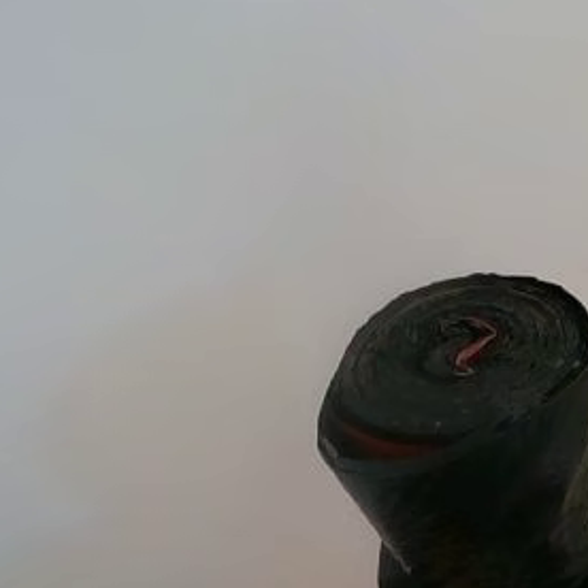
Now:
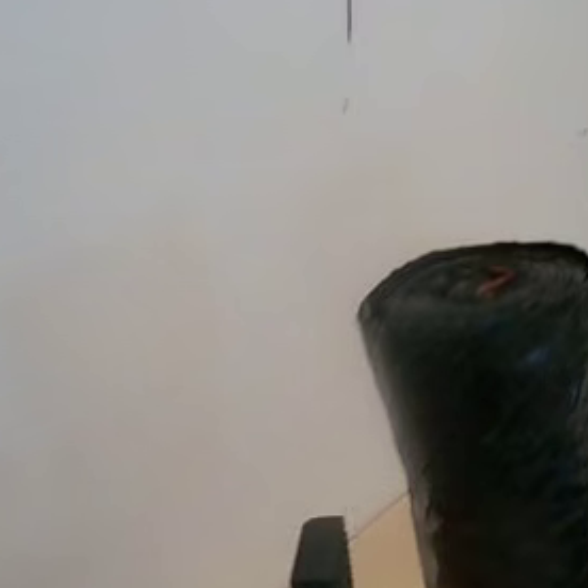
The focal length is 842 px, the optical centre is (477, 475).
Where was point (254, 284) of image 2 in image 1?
out of view
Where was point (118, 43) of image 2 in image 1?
[516, 2]
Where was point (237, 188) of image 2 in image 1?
out of view
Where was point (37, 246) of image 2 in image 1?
[477, 179]
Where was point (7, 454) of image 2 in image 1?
hidden
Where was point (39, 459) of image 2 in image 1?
hidden
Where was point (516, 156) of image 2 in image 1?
out of view
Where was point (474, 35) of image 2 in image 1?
out of view
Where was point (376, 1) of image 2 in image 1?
out of view
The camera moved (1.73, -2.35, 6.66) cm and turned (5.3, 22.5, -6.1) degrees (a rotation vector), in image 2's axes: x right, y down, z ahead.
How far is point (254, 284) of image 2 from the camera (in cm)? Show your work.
Match in image 1: out of view, so can't triangulate
Estimated depth ~ 35.2 cm
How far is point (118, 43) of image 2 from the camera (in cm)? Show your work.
Match in image 1: (516, 2)
Lens distortion: too large to triangulate
Estimated depth ~ 26.8 cm
